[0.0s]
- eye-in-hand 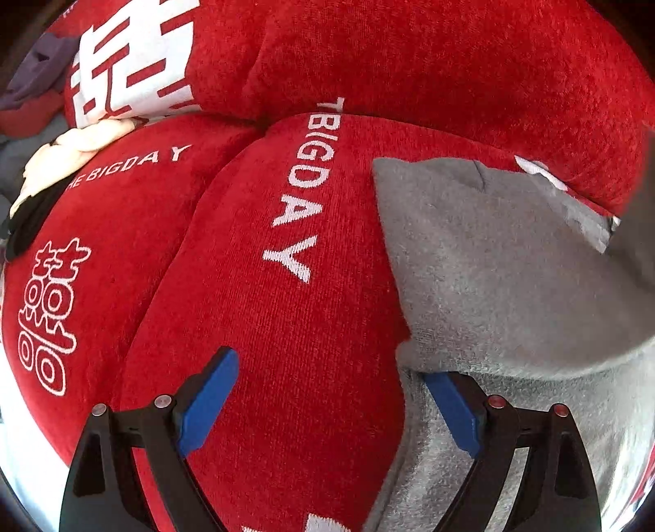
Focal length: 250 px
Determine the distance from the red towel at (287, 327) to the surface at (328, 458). 0.074 meters
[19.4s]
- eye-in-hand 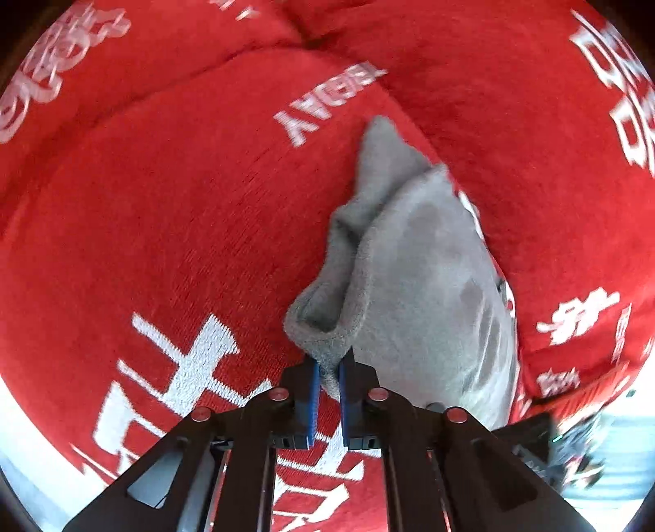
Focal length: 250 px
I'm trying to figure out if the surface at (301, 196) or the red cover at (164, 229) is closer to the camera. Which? The red cover at (164, 229)
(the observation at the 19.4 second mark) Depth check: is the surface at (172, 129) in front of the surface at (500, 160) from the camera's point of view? Yes
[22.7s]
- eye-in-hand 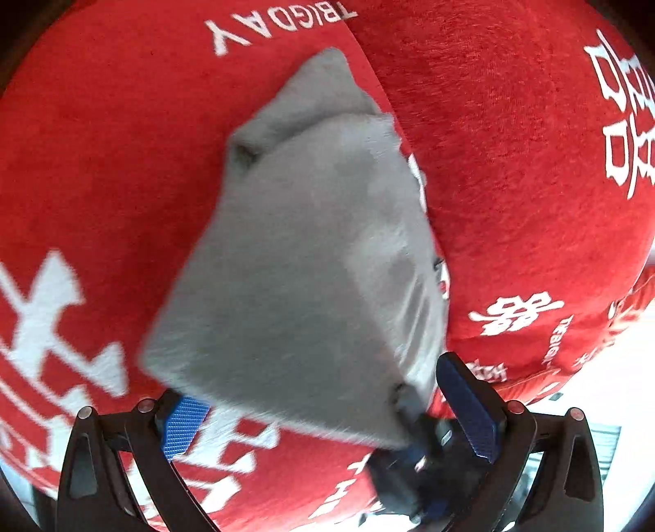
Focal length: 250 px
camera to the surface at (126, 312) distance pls 0.098 meters
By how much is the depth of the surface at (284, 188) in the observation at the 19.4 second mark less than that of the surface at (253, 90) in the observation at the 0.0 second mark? 0.032 meters
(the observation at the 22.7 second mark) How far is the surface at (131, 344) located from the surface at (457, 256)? 0.425 meters
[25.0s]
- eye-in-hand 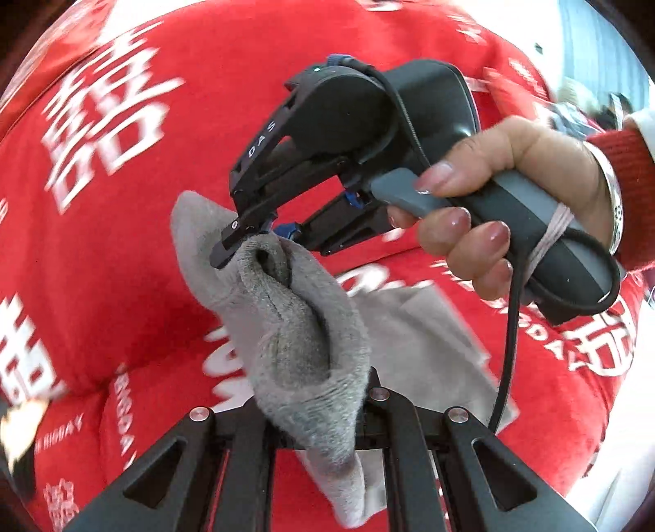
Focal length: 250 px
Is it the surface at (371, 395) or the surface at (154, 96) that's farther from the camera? The surface at (154, 96)
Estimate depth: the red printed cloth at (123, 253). 0.237 meters
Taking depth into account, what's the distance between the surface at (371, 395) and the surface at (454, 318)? 0.294 meters
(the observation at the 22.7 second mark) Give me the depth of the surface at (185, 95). 0.106 meters
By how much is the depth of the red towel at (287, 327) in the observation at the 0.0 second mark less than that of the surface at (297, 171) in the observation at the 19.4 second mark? 0.050 meters
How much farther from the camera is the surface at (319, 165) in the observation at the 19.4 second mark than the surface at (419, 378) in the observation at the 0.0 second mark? 0.099 meters
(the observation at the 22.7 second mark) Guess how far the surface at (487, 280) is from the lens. 0.383 meters
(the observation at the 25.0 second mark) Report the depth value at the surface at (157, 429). 0.267 meters
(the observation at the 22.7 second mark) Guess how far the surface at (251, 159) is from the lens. 0.133 meters
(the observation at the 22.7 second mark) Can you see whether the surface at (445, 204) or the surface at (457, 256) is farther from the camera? The surface at (457, 256)
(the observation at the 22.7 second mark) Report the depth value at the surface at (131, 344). 0.099 meters
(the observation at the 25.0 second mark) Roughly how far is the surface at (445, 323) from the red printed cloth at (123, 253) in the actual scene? 0.433 meters
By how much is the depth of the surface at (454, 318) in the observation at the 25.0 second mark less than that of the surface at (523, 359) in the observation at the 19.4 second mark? 0.166 meters
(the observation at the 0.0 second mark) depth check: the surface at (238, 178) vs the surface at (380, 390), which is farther The surface at (238, 178)
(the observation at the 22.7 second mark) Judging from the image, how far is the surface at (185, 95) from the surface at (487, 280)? 0.471 meters
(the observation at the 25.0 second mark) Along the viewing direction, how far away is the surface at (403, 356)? 0.302 meters
